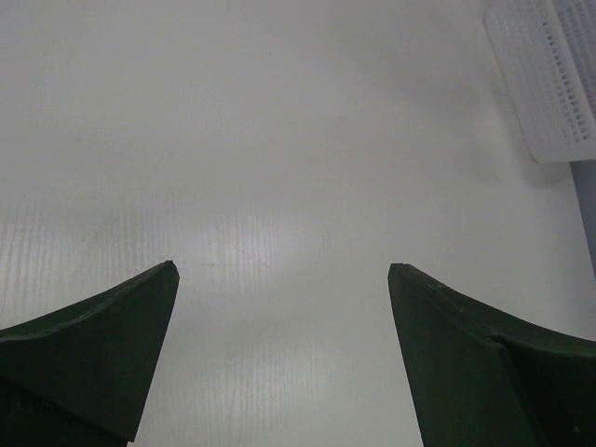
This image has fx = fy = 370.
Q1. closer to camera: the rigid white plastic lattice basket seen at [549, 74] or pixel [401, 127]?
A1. pixel [401, 127]

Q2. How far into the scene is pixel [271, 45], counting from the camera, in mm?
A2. 363

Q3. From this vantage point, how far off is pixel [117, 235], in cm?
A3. 25.7

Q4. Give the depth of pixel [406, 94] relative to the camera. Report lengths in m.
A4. 0.462

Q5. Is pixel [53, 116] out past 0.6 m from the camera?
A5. No

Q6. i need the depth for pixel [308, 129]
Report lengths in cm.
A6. 36.6

